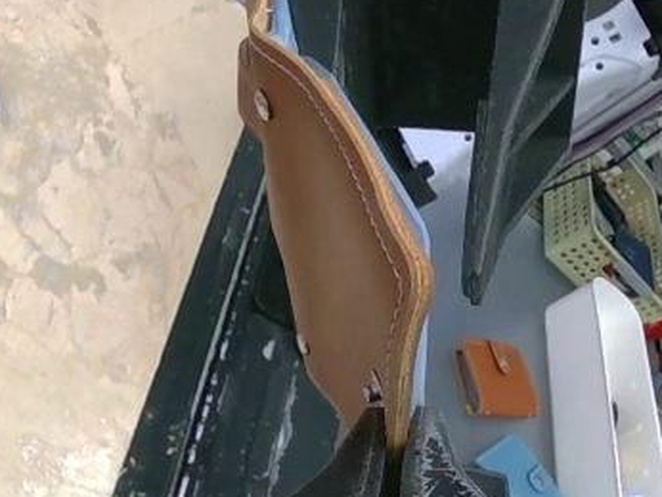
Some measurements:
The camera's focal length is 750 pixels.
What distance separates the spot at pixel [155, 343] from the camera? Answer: Approximately 53.3 centimeters.
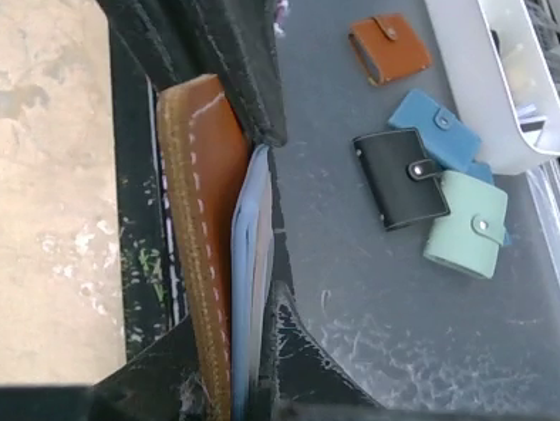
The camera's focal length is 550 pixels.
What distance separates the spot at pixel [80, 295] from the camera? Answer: Approximately 40.8 centimeters.
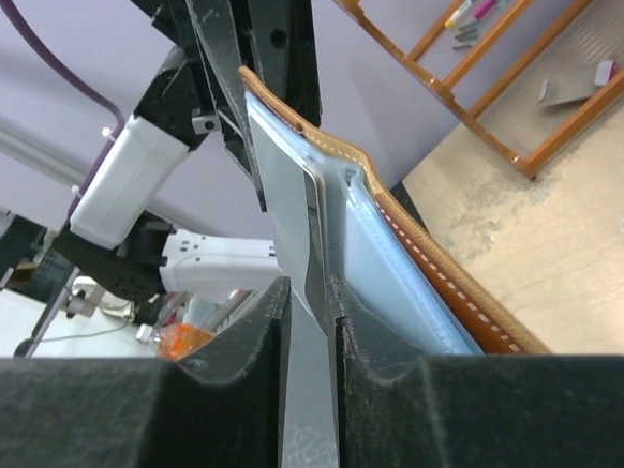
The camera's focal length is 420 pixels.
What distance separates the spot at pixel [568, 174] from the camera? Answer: Approximately 47.9 centimeters.
